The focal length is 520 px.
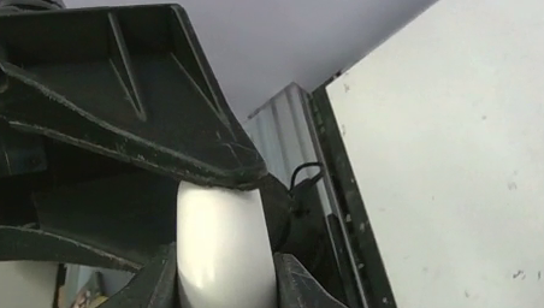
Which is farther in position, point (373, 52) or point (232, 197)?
point (373, 52)

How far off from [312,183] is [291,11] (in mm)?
240

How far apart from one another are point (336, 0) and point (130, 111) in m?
0.60

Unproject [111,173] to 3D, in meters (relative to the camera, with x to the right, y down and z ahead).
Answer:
(-0.057, 0.007, 0.184)

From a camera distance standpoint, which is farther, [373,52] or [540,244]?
[373,52]

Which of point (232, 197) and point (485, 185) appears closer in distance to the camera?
point (232, 197)

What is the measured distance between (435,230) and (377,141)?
14.4 centimetres

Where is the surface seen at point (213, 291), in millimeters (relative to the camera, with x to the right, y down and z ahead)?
(-13, 30, 113)

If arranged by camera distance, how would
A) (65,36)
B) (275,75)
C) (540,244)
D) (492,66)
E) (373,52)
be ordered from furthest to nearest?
1. (275,75)
2. (373,52)
3. (492,66)
4. (540,244)
5. (65,36)

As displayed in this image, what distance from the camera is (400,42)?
0.67 m

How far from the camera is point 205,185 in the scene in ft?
0.44

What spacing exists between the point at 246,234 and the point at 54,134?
0.06 meters

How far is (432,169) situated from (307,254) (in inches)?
6.10

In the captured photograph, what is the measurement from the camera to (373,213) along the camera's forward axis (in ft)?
1.84

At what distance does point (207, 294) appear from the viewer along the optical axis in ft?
0.37

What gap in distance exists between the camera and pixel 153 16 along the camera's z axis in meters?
0.17

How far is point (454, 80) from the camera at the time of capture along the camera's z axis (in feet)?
1.91

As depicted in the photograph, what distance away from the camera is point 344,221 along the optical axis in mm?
576

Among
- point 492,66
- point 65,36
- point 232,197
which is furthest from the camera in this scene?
point 492,66

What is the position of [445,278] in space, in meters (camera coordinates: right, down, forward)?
(0.155, 0.112, 0.467)

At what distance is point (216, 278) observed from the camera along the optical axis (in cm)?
11.4

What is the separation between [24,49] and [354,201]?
47.1cm

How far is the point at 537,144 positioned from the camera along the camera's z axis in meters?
0.48
